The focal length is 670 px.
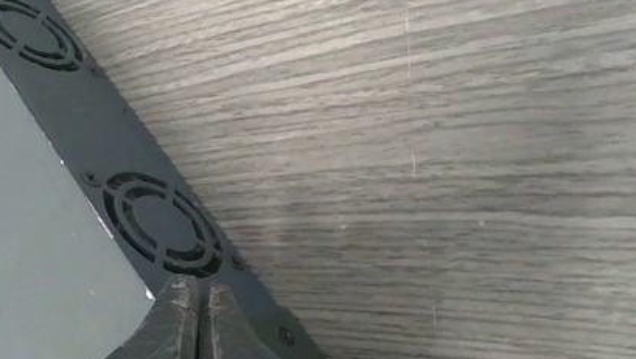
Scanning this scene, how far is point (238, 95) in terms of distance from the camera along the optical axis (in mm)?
180

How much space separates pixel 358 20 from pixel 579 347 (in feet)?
0.281

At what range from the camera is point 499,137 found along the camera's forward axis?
149 millimetres

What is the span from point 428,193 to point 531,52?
0.036 m

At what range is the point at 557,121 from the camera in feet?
0.472

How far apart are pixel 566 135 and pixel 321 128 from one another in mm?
55

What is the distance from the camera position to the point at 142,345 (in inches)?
3.89

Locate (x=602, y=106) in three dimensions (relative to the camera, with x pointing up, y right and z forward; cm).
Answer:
(1.4, 5.4, 14.0)

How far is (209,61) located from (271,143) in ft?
0.100

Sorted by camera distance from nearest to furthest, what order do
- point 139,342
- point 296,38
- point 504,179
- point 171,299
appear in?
point 139,342, point 171,299, point 504,179, point 296,38

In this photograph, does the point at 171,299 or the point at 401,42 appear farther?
the point at 401,42

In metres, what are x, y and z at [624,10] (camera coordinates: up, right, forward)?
(0.032, 0.057, 0.138)

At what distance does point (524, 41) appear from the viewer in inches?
5.77

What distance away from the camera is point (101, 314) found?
0.152 m

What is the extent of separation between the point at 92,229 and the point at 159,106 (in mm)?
51

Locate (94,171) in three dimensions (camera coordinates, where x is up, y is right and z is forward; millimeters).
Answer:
(2, -57, 165)

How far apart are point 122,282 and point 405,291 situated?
0.065m

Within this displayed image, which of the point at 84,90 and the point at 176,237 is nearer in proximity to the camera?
the point at 176,237

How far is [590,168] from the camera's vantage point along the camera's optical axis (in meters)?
0.141

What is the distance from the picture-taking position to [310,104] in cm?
17.0

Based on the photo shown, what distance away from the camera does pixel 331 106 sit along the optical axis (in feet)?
0.548

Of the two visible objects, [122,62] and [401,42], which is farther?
[122,62]

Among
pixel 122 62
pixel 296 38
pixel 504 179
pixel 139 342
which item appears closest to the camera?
pixel 139 342
